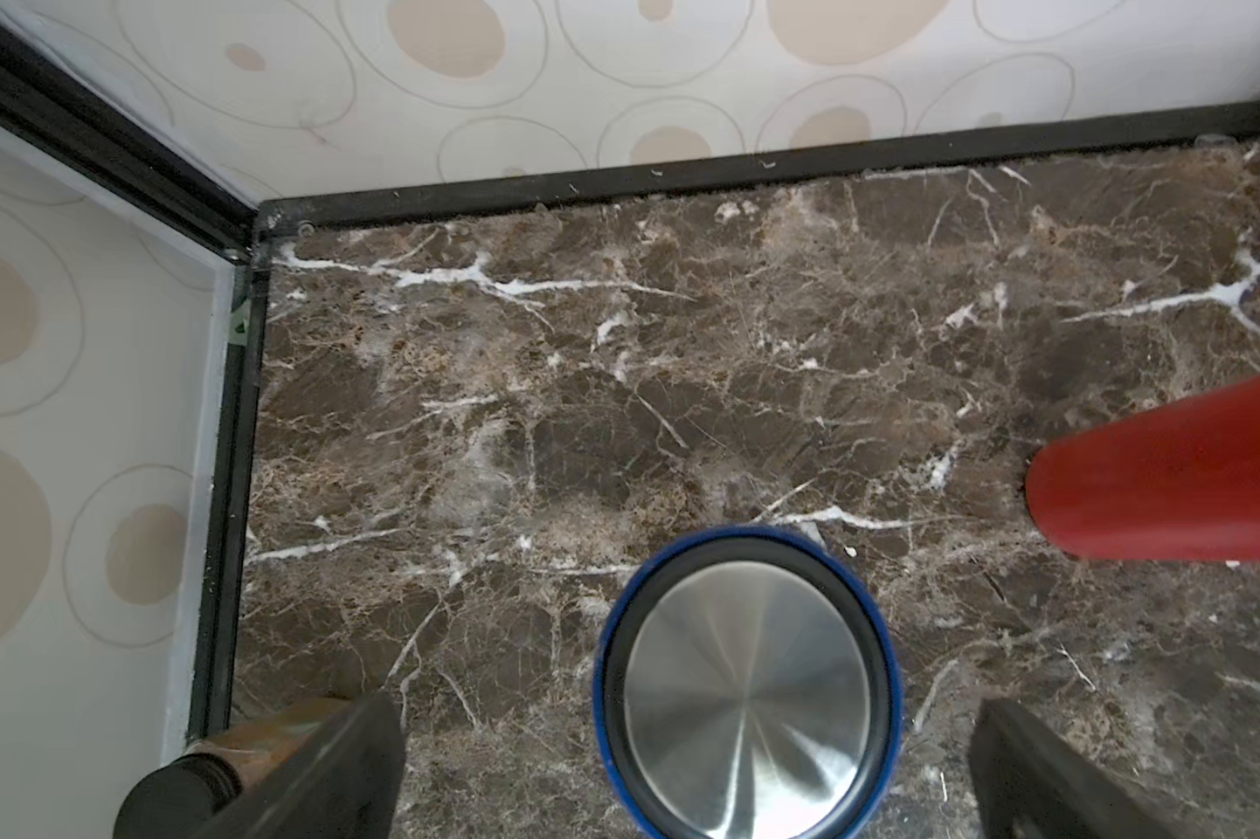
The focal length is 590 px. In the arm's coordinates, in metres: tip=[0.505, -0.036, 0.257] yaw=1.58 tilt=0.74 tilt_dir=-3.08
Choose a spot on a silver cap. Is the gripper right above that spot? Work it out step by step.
Silver cap: pixel (745, 701)
Going straight down, the gripper lands at: (690, 695)
Error right in the image ≈ 0.011 m
Error up in the image ≈ -0.001 m
Image right, in the arm's axes = (cos(yaw), sin(yaw)) = (cos(1.58), sin(1.58)) = (-0.009, 1.000)
Image up, in the arm's axes = (-sin(yaw), cos(yaw)) = (-1.000, -0.009)
Move = error right * image right + error up * image up = 0.011 * (-0.009, 1.000) + (-0.001) * (-1.000, -0.009) = (0.001, 0.011) m
Target = tip + move = (0.505, -0.036) + (0.001, 0.011) = (0.506, -0.025) m
Distance to move = sqrt(0.001^2 + 0.011^2) = 0.011 m
Lined up (within 0.02 m)? 0.011 < 0.02, so yes
